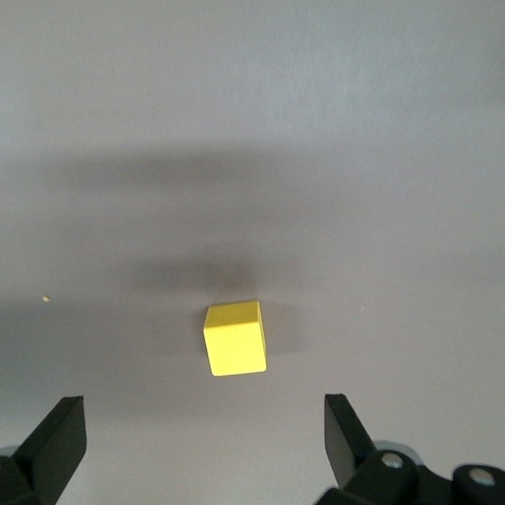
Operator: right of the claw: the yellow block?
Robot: yep
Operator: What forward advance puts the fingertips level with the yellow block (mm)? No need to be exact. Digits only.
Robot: 197
